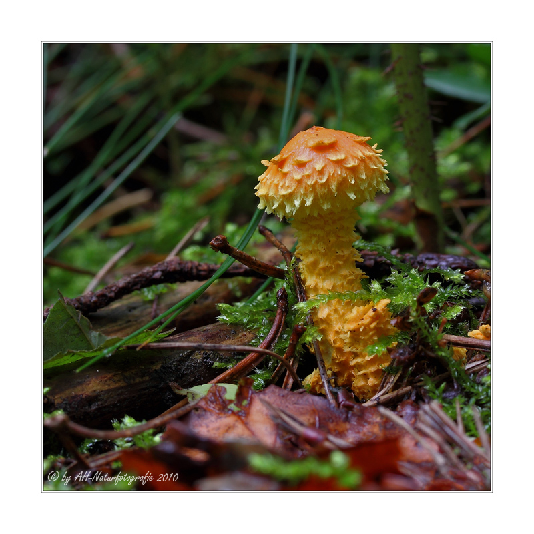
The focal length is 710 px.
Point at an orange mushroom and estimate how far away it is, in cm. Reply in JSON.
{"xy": [328, 243], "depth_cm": 13.8}
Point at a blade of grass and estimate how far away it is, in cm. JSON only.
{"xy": [228, 261], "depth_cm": 14.6}
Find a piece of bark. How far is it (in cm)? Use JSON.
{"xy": [137, 379], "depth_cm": 13.7}
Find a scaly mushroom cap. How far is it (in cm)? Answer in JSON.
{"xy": [321, 174], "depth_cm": 12.5}
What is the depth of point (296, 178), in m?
0.125
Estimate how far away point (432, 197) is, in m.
0.180
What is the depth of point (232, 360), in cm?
14.1
